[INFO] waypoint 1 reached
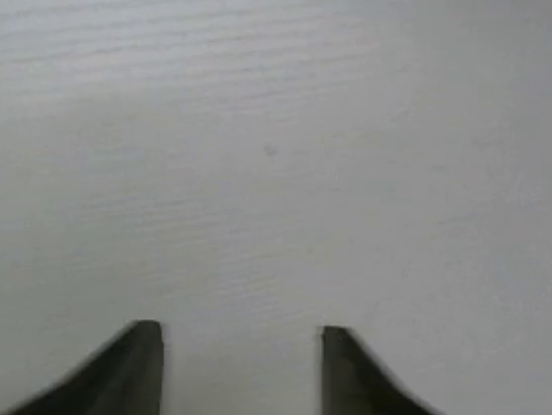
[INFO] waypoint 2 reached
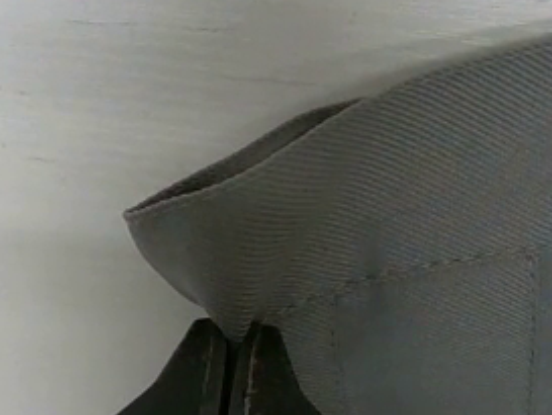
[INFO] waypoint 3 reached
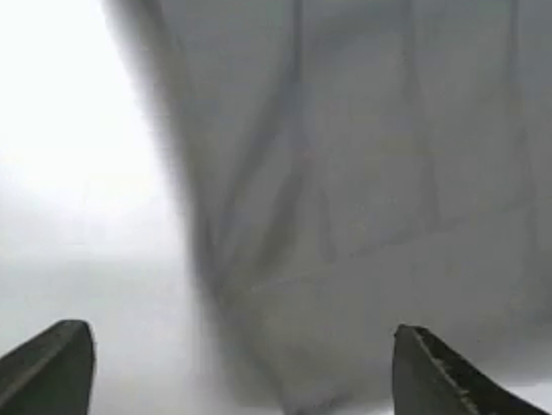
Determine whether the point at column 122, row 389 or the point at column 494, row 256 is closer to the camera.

point at column 122, row 389

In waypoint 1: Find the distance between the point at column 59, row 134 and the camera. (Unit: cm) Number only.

28.1

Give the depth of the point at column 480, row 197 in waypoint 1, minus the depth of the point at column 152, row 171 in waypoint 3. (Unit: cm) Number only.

7.3

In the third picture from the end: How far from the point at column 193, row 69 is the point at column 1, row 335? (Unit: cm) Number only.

11.8

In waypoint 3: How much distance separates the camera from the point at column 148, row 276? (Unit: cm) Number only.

24.8

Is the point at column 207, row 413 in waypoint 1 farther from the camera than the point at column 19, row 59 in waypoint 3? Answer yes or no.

Yes

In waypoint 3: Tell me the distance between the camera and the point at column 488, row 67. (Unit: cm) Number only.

28.5

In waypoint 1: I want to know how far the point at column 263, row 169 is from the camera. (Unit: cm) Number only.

29.8

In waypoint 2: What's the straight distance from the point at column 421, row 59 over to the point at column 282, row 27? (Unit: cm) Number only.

2.6

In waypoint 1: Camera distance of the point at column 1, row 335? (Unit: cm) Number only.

28.2

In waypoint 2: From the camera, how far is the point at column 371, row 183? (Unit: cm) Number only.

15.0

